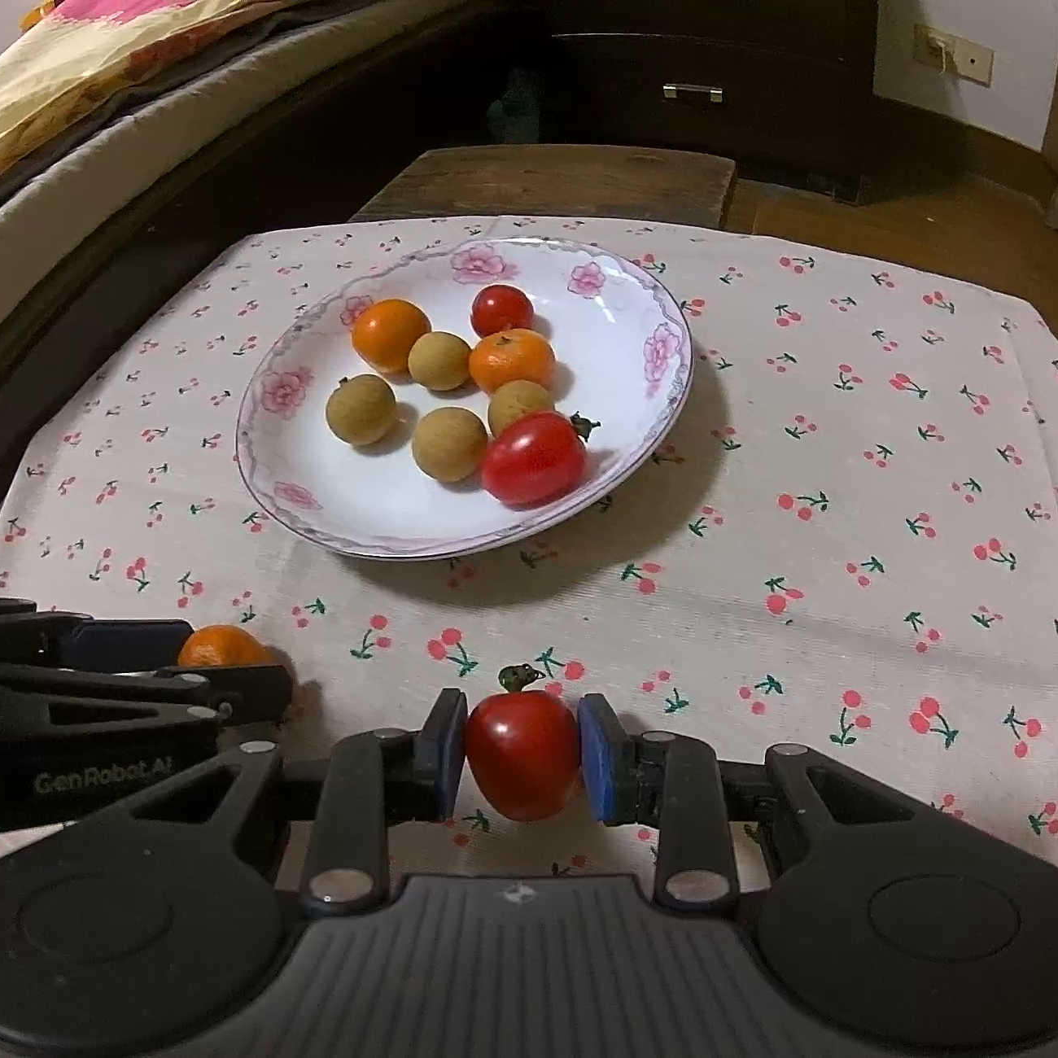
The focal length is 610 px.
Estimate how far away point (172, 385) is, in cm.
31.4
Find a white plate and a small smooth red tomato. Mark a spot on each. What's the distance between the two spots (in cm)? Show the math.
White plate: at (618, 336), depth ≈ 24.7 cm
Small smooth red tomato: at (501, 306), depth ≈ 24.9 cm
Gap in the image plane ≈ 5.3 cm
Depth gap = 24.9 - 24.7 = 0.2 cm
Straight-line distance = √(gap in the image plane² + depth gap²) = √(5.3² + 0.2²) = 5.3 cm
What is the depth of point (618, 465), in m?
0.188
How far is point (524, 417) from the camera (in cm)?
20.3
